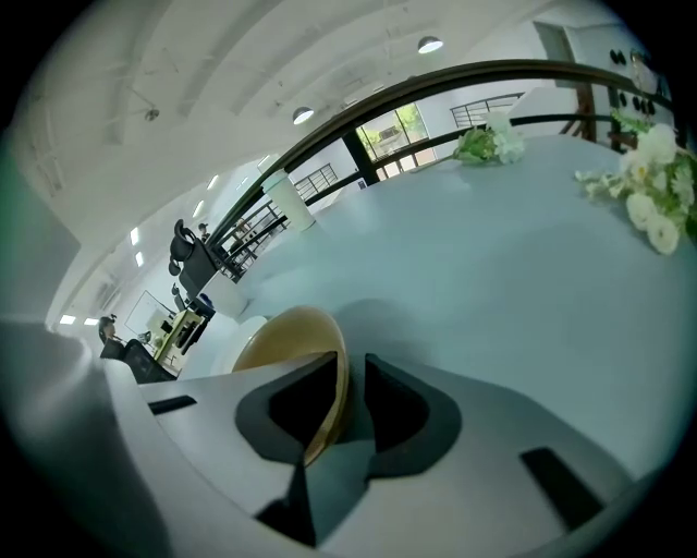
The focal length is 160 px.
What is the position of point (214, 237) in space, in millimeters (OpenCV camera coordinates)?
(-1014, -286, 1007)

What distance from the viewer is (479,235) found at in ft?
0.473

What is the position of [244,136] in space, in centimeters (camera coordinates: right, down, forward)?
(-266.4, -350.6, 298.8)

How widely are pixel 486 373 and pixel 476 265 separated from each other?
0.299 feet

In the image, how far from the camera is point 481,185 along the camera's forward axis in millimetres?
198

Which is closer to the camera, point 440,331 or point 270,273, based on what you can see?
point 440,331

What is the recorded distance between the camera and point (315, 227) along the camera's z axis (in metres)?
0.466

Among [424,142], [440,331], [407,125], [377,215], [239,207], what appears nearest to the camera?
[440,331]

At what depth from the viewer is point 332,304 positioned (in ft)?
0.623

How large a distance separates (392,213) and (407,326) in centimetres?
21.5

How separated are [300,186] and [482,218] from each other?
5796mm

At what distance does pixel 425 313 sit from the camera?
0.410ft

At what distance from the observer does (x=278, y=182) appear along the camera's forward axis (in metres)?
0.404

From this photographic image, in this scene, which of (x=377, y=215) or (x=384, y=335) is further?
(x=377, y=215)

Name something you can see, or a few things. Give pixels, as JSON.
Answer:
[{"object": "bowl", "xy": [286, 340]}]

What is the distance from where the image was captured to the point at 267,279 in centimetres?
37.0

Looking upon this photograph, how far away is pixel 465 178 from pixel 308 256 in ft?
1.113

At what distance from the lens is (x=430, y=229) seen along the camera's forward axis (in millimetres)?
193
